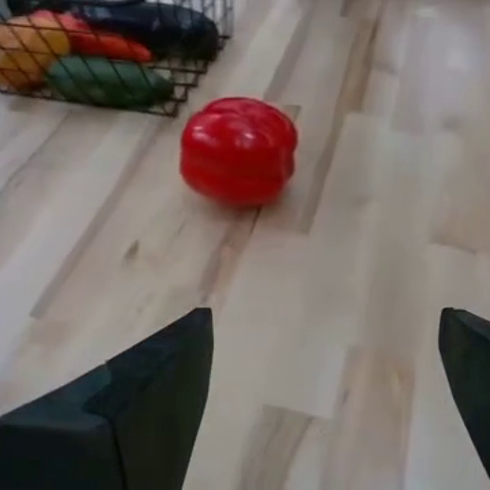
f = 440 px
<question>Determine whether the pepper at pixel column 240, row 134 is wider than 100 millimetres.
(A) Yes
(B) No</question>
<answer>B</answer>
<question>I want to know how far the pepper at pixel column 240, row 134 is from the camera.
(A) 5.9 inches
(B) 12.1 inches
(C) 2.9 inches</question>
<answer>B</answer>
